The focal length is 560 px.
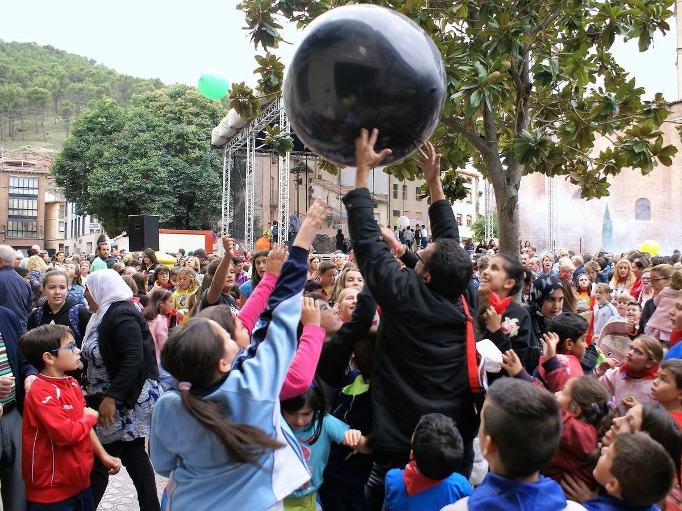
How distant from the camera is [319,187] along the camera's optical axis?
3339 centimetres

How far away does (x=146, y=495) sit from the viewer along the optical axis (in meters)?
3.56

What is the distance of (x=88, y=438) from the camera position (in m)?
3.18

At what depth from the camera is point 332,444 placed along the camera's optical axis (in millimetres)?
2907

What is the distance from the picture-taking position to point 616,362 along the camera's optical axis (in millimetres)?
4196

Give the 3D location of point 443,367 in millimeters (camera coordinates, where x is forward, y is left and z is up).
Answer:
(2387, -435, -476)

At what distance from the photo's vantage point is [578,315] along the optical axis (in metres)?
3.57

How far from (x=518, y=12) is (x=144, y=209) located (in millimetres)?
28819

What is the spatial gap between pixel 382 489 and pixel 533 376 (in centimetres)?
110

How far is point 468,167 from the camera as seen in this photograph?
169 feet

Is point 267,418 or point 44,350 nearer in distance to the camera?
point 267,418

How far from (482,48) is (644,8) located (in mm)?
1231

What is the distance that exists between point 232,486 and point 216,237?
2608 cm

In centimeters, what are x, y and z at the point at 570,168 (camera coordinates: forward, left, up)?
(511, -210, 79)

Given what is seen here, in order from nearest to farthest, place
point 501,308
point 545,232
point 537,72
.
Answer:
point 501,308 → point 537,72 → point 545,232

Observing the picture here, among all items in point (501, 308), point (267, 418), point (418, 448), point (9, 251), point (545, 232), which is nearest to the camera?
point (267, 418)

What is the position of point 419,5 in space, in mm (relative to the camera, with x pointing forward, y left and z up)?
(4020, -565, 1790)

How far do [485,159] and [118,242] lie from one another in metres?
14.6

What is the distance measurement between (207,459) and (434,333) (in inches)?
41.1

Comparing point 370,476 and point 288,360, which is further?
point 370,476

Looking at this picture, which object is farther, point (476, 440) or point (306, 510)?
point (476, 440)

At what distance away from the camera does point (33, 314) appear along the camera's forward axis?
4494mm

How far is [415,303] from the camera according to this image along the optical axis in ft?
7.61
